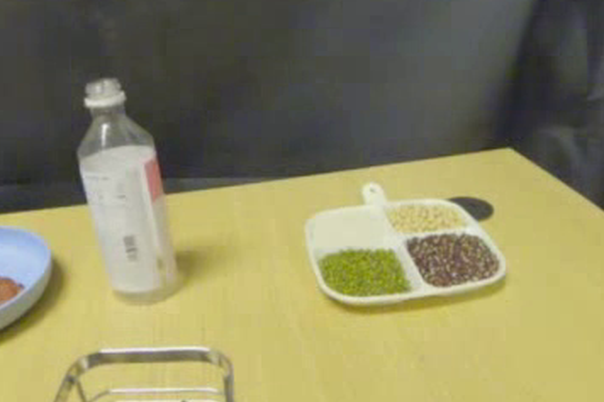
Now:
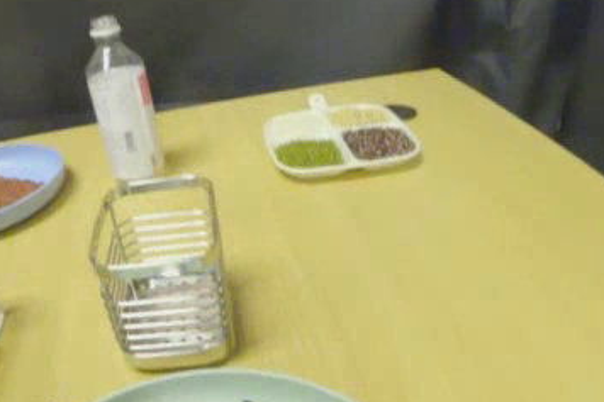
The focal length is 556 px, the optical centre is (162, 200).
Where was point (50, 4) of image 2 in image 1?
[60, 50]
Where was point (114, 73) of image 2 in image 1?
[114, 157]
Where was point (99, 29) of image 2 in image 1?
[97, 98]
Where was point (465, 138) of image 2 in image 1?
[558, 251]
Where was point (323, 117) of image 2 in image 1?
[381, 217]
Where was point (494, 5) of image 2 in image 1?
[576, 70]
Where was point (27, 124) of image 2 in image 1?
[30, 193]
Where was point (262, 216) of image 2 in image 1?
[298, 362]
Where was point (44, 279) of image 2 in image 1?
out of view
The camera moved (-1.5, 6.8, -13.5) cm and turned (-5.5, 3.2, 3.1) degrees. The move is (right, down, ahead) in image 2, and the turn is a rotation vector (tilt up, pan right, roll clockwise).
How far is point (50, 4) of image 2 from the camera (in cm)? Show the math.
Match in image 1: (60, 50)
Lens distortion: too large to triangulate
Depth: about 77.7 cm
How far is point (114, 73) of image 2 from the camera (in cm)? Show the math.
Match in image 1: (114, 157)
Lens distortion: too large to triangulate
Depth: about 53.4 cm
